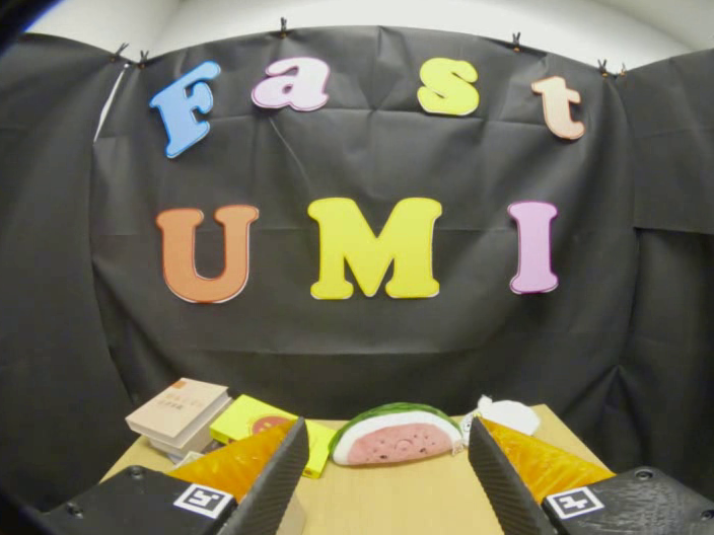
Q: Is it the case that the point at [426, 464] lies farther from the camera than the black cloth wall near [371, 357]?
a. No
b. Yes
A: a
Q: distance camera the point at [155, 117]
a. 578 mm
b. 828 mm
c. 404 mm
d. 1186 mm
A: b
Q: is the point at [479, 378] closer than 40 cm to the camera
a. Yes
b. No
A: b
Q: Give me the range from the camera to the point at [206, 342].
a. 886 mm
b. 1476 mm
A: a
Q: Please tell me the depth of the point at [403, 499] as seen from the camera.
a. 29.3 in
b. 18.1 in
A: b
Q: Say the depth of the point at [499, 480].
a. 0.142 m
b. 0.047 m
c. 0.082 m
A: c
